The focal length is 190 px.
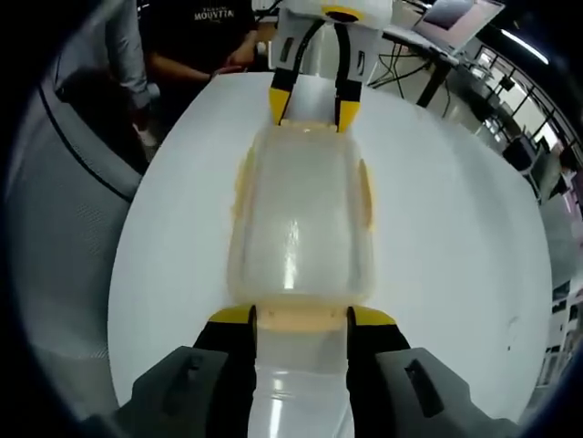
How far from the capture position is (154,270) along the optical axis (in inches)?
5.66

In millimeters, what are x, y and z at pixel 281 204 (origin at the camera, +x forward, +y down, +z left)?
(171, -16, 16)

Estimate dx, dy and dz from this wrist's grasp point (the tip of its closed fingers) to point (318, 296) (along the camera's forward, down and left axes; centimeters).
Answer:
(1.3, 0.1, -0.3)

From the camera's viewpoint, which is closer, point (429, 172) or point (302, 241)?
point (302, 241)

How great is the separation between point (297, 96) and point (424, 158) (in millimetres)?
217

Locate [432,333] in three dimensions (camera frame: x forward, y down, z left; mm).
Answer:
(140, 115, -137)

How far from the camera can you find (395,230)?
0.596 ft

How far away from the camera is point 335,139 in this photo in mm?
204

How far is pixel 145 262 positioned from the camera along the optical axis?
0.145 meters

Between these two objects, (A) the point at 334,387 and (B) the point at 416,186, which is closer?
(A) the point at 334,387

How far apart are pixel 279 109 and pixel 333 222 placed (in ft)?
0.412

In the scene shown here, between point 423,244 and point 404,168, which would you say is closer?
point 423,244

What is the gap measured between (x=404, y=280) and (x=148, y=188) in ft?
0.987

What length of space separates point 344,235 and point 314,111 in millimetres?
189

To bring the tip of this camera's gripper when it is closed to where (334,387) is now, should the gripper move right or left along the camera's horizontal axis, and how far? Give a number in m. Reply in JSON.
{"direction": "right", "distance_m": 0.019}

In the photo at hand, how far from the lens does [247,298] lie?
0.138 meters

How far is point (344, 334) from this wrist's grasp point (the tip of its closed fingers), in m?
0.048

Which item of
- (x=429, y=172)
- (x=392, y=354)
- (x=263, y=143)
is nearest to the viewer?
(x=392, y=354)

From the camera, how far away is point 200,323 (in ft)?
0.434

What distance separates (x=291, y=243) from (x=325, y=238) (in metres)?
0.029

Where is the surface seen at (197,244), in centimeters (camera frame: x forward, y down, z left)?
(15.9, 2.0, 9.4)

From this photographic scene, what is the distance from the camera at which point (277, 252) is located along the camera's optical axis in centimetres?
15.3

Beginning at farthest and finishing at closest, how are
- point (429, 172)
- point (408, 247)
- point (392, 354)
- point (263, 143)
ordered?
1. point (429, 172)
2. point (263, 143)
3. point (408, 247)
4. point (392, 354)

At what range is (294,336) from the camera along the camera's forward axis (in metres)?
0.136

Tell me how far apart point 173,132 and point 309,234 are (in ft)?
0.800

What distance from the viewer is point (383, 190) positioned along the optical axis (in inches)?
7.86

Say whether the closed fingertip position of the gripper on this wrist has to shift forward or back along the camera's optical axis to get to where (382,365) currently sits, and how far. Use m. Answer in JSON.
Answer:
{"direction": "back", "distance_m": 0.076}
